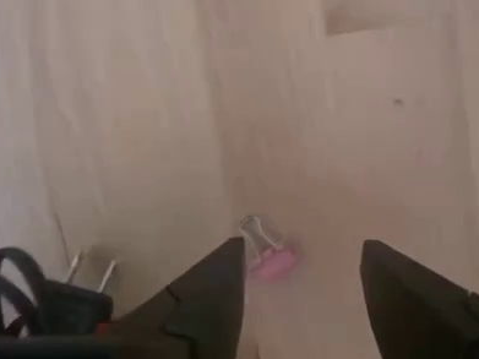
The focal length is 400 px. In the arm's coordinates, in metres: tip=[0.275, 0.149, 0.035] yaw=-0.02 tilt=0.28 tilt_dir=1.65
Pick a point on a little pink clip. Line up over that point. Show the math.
Little pink clip: pixel (271, 260)
Spot straight below the gripper: (298, 228)
Offset right in the image ~ -0.010 m
Offset up in the image ~ -0.012 m
Image right, in the arm's axes = (cos(yaw), sin(yaw)) = (cos(-0.02), sin(-0.02)) = (1.000, -0.020)
Image up, in the arm's axes = (-sin(yaw), cos(yaw)) = (0.020, 1.000)
Move = offset right * image right + offset up * image up = -0.010 * (1.000, -0.020) + (-0.012) * (0.020, 1.000) = (-0.010, -0.012) m
New position = tip + move = (0.275, 0.149) + (-0.010, -0.012) = (0.265, 0.137) m
Length of the move = sqrt((-0.010)**2 + (-0.012)**2) = 0.016 m
Lined up to begin with (within 0.02 m)? 0.016 < 0.02, so yes
